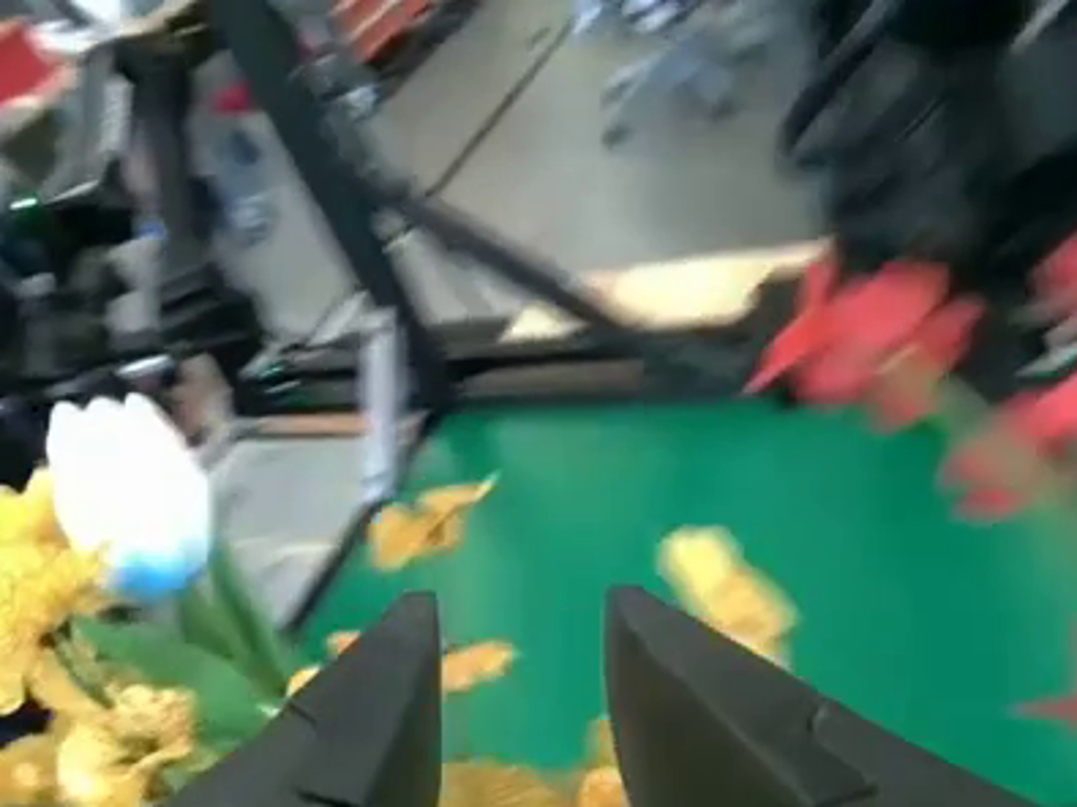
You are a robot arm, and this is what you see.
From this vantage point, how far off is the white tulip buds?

Approximately 7.8in.

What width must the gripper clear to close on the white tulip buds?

Around 1.4in across.

